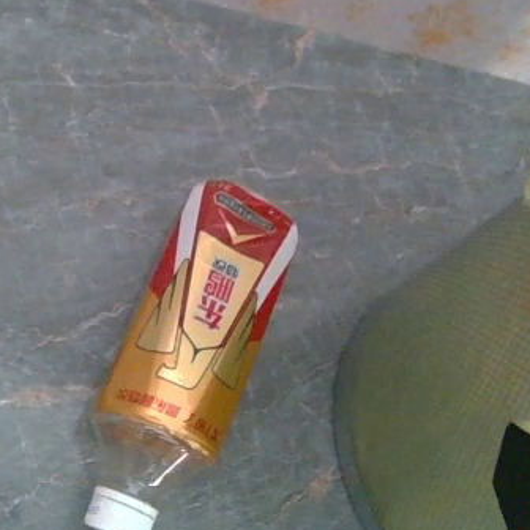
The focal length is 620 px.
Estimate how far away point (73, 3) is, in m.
0.445
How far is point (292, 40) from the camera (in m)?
0.490
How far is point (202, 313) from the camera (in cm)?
30.1
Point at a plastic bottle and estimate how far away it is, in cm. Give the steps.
Location: (169, 396)
Edge pixels: (125, 339), (242, 390)
Size in pixels = √((242 - 125)² + (390 - 339)²) = 128 px
Physical size ≈ 6.2 cm
Distance from the camera = focal length · physical size / size in pixels = 620 · 6.2 / 128 = 30.0 cm
